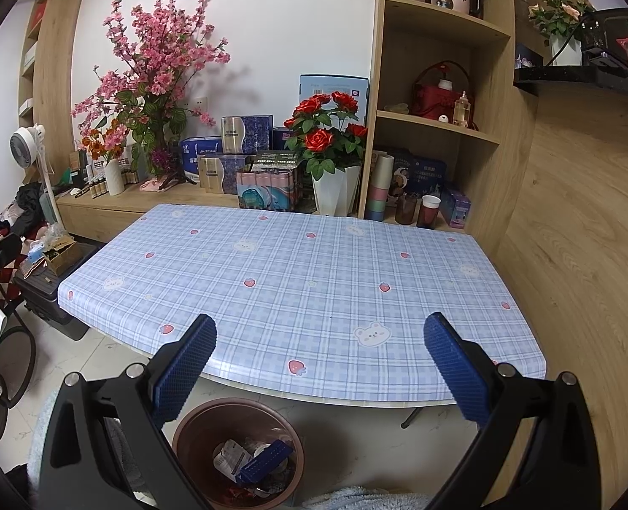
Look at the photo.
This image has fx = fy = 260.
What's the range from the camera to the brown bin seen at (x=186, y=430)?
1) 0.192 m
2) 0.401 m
2)
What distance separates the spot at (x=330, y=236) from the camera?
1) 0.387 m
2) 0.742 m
2)
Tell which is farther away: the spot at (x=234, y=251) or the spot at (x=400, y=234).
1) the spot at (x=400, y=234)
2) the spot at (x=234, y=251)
1)
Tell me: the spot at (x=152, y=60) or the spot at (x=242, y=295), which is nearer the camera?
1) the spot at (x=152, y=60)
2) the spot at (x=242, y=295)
2)
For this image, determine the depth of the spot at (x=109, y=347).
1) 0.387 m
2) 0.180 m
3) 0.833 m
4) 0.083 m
3)
